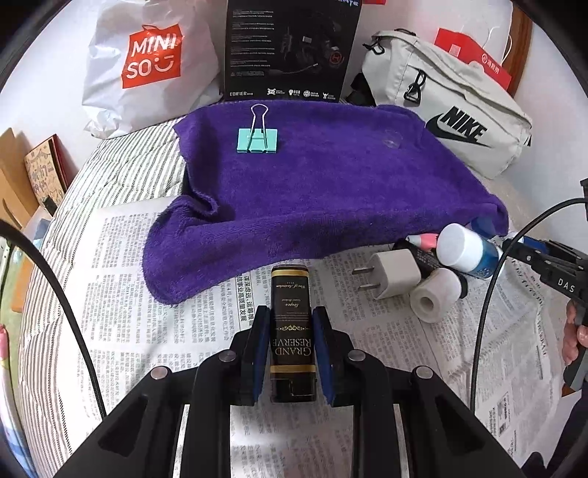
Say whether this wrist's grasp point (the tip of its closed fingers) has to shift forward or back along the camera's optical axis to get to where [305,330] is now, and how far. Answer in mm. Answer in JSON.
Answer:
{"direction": "back", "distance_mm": 18}

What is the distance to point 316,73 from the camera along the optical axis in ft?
0.959

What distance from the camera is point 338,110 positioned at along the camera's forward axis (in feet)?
0.848

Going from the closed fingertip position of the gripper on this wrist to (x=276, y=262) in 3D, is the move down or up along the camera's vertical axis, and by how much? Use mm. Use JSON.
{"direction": "up", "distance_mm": 30}

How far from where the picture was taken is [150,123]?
0.838 feet

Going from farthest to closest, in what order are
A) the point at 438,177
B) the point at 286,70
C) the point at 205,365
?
the point at 286,70 → the point at 438,177 → the point at 205,365

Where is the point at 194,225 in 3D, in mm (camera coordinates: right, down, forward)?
(-56, -17, 121)

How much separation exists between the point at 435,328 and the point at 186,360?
0.170 m

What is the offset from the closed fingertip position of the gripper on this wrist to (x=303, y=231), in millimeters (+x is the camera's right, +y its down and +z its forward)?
(8, -49, 4)

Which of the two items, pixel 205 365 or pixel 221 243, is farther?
pixel 221 243

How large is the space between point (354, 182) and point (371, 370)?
0.599 ft

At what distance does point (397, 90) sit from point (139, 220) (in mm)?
409

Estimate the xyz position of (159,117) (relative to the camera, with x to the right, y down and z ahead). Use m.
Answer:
(-0.200, -0.210, 0.253)

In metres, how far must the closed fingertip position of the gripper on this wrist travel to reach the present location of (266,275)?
0.033

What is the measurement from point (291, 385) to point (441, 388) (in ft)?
0.229

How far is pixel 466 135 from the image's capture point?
26.4 centimetres

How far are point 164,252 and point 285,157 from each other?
158 millimetres

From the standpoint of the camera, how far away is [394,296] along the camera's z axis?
149mm

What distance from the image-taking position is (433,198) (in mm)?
215

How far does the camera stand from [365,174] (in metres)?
0.217

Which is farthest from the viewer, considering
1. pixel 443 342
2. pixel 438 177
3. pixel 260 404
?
pixel 438 177

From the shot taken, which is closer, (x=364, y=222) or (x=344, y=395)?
(x=344, y=395)

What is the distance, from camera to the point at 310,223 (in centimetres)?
13.3

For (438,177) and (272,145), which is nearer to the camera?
(272,145)

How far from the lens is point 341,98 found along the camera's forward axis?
0.386m

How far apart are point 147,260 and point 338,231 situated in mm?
121

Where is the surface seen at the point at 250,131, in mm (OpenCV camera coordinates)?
(-42, -130, 209)
